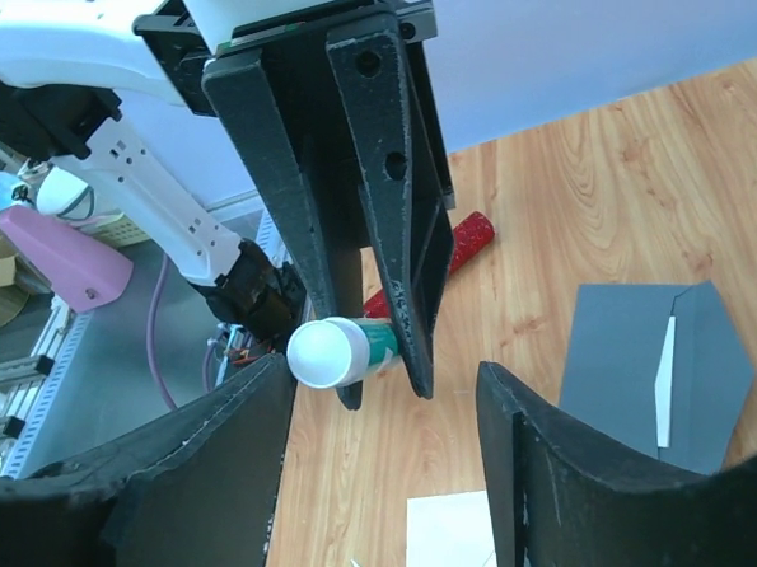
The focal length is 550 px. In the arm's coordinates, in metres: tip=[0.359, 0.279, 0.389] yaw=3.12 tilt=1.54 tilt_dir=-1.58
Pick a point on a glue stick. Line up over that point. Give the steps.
Glue stick: pixel (342, 348)
Where the gripper would land: (381, 367)
Gap right in the image: about -0.005 m
Gap up in the image: about -0.001 m
Image right, in the arm's axes = (cos(yaw), sin(yaw)) = (cos(3.12), sin(3.12)) = (-1.000, 0.022)
Image up, in the arm's axes = (-sin(yaw), cos(yaw)) = (-0.022, -1.000)
Move = gap right * image right + gap up * image up = -0.005 * (-1.000, 0.022) + (-0.001) * (-0.022, -1.000) = (0.005, 0.001) m
Target = tip + move = (0.359, 0.279) + (0.005, 0.001) = (0.364, 0.280) m
Length of the move = sqrt(0.005^2 + 0.001^2) = 0.005 m
Lined up before moving (within 0.02 m)? 0.005 < 0.02, so yes
